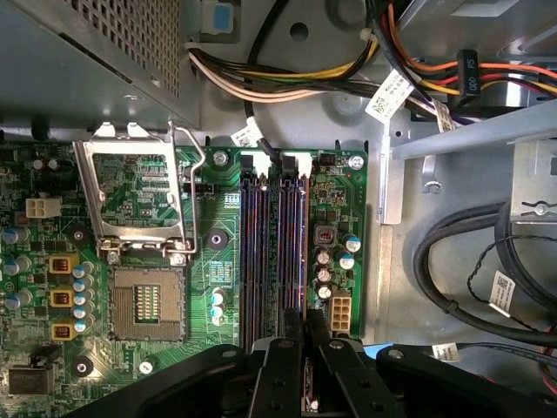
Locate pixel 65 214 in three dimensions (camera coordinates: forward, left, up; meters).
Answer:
(0.184, 0.115, -0.001)

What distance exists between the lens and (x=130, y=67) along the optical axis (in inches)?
3.91

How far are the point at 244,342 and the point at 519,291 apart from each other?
0.538 feet

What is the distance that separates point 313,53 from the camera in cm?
18.8

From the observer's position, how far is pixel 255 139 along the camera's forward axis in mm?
181

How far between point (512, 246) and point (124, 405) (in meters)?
0.180

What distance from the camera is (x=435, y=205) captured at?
0.662 ft

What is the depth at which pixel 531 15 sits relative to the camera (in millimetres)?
128

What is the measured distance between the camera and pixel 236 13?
0.185 m

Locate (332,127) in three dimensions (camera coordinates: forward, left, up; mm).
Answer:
(192, -30, 47)

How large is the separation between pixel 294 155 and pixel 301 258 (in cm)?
5.3

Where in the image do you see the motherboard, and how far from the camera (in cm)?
(218, 288), 18.9 cm

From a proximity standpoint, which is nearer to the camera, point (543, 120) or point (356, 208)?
point (543, 120)

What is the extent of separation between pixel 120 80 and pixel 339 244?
130 mm

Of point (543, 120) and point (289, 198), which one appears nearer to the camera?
point (543, 120)

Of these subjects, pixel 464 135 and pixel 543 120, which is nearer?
pixel 543 120

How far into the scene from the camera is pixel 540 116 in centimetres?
8.1

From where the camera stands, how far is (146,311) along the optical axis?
18.9 cm
